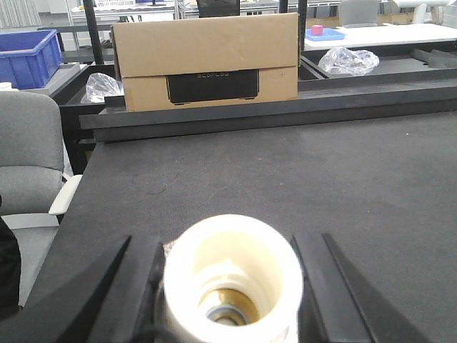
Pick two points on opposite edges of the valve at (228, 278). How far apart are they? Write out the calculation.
True size ≈ 3.6 cm
Endpoints: (163, 278), (303, 278)
Size in the image = 303 − 163 = 140 px
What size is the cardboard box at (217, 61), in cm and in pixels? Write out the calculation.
True size ≈ 46.7 cm
Endpoints: (117, 68), (298, 56)
Size in the image = √((298 − 117)² + (68 − 56)²) = 181 px
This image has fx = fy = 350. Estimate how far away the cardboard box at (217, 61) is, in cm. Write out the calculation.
Depth = focal length × true size ÷ size in the image = 350 × 46.7 ÷ 181 = 90.3 cm
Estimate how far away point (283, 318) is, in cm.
8.0
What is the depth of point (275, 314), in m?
0.082
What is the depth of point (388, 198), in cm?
67.8
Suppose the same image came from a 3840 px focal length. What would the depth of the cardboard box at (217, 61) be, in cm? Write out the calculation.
Depth = focal length × true size ÷ size in the image = 3840 × 46.7 ÷ 181 = 990.8 cm
